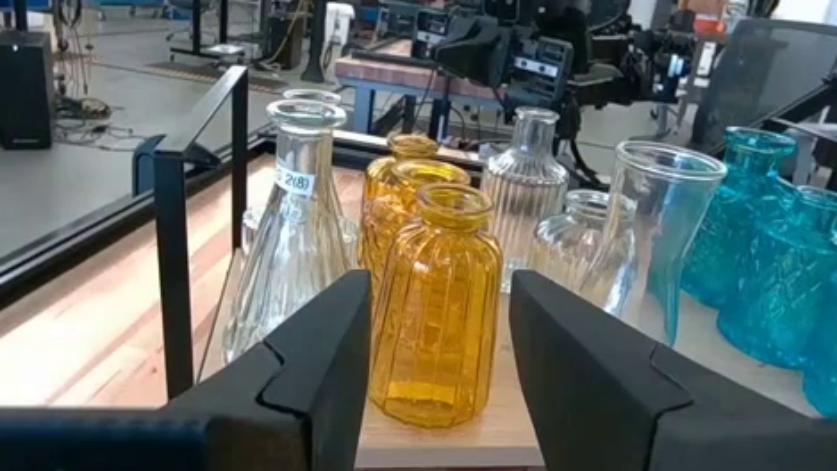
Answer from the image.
**Question:** If the end effector travels 60 millimeters straight along where it's pointed, does it stop short of the yellow vase? (yes/no)
**Answer:** yes

**Question:** What vertical jog, in the gripper's frame, puts the fingertips in line with the yellow vase? Roughly is fine. Reply in plain English.
**Answer:** Moving 85 millimeters down aligns it.

